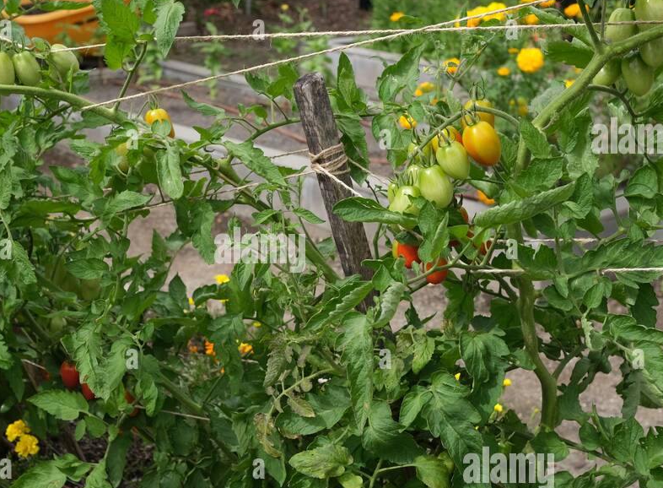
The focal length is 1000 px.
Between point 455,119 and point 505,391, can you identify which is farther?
point 505,391

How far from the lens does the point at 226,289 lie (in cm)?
196

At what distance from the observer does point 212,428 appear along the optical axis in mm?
2095

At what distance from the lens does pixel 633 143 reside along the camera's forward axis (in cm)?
189

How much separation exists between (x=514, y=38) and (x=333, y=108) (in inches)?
85.4

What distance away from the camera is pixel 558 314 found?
1976 millimetres

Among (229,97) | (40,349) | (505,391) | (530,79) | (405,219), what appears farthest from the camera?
(229,97)

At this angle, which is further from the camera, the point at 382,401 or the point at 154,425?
the point at 154,425

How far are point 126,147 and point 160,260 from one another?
0.30 m

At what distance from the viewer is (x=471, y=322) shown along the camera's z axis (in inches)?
72.4

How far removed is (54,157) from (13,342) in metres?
3.81

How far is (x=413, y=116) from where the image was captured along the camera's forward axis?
1754mm

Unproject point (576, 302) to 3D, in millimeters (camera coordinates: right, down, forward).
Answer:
(411, 100, 1717)

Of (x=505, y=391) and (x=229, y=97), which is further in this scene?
(x=229, y=97)

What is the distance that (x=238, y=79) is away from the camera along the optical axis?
23.3 ft

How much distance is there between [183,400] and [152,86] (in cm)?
506

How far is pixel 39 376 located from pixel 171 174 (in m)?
1.13

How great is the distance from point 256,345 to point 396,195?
0.53 meters

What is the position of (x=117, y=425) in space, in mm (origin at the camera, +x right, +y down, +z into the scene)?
(-441, 375, 2031)

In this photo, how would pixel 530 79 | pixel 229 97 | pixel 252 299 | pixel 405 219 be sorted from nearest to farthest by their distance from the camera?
pixel 405 219 → pixel 252 299 → pixel 530 79 → pixel 229 97

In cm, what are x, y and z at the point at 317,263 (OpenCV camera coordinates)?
(-3, 4, 203)

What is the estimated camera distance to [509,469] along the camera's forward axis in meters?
1.84

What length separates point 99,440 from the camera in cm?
293
